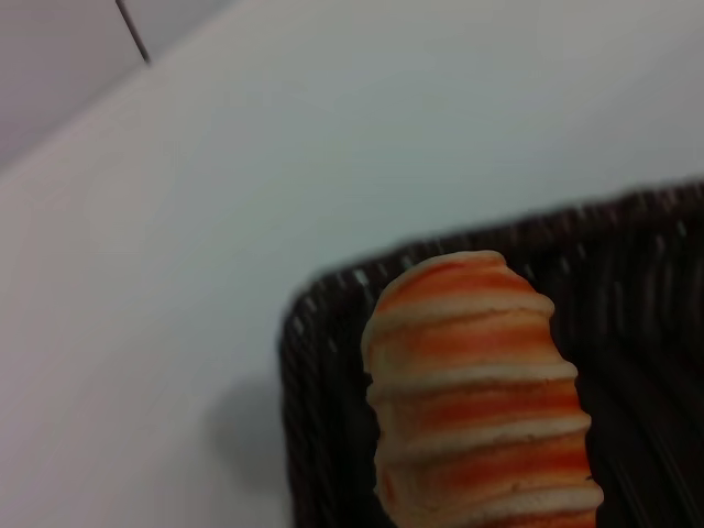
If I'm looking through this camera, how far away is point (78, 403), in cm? From the viewpoint of this photo, point (78, 403) is 35.8 cm away.
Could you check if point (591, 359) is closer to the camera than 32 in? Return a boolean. true
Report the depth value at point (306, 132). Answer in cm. The distance between the lens and point (306, 132) is 43.0 cm.
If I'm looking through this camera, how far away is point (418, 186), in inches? From the lens, point (418, 186) is about 15.8 in away.
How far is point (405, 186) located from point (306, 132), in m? Measured in 3D, the distance from point (405, 186) to point (306, 132) is 0.077 m.
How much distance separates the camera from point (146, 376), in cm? Point (146, 376) appears at a camera distance of 36.2 cm.
